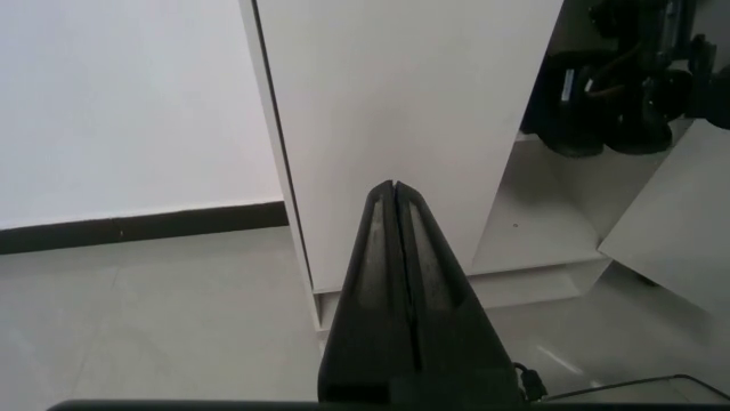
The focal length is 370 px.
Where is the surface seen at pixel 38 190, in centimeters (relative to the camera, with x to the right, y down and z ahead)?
(-56.9, -3.2, 64.2)

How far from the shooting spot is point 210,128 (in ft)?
1.994

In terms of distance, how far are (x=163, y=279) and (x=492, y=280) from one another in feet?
2.017

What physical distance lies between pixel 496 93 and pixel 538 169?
0.400 meters

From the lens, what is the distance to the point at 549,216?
62.7 cm

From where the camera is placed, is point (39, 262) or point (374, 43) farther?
point (39, 262)

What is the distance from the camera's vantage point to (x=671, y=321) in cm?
66.2

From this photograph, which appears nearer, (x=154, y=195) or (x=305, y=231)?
(x=305, y=231)

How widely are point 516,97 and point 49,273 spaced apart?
84.7cm

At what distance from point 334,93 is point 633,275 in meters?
0.724

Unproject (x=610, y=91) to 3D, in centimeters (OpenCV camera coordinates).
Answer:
(23.9, -11.3, 35.6)

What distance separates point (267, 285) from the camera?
0.683m

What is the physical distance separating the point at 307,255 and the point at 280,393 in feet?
0.864

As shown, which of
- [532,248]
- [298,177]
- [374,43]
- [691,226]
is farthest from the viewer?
[532,248]

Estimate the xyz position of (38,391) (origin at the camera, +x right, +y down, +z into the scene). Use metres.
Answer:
(-0.516, 0.289, 0.582)

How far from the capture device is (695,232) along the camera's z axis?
472 mm

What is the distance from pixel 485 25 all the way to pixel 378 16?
0.089m

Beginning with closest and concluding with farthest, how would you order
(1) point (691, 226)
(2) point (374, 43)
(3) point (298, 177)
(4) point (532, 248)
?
(2) point (374, 43) < (3) point (298, 177) < (1) point (691, 226) < (4) point (532, 248)

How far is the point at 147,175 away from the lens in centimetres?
65.2

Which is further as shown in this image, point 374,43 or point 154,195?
point 154,195

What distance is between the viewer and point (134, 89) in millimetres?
551

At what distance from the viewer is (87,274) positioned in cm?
69.5

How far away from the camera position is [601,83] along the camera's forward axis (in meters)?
0.366
